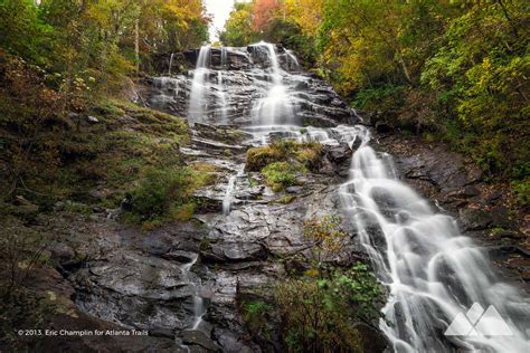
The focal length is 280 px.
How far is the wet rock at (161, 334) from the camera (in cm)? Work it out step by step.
Opposite edges: (148, 331), (174, 334)
Physical span ≈ 39.1 cm
Apparent span = √((174 − 148)² + (334 − 331)²) = 26 px
Depth = focal length × physical span / apparent span = 280 × 39.1 / 26 = 421.1 cm
